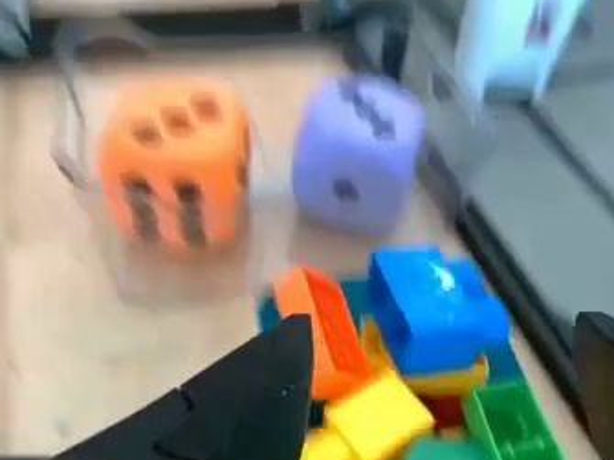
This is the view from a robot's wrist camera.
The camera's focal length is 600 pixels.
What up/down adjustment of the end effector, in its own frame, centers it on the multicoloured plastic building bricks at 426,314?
down 7.5 centimeters
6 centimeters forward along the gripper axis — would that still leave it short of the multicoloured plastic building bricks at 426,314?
yes
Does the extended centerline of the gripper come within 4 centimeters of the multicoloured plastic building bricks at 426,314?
no
